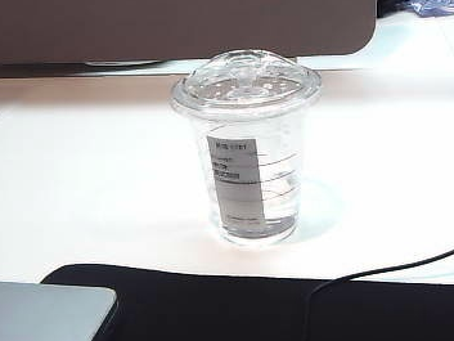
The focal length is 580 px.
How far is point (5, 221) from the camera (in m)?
0.45
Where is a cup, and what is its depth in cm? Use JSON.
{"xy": [246, 101], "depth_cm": 34.0}
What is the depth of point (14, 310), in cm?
32.0
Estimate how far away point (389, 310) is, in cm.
32.5
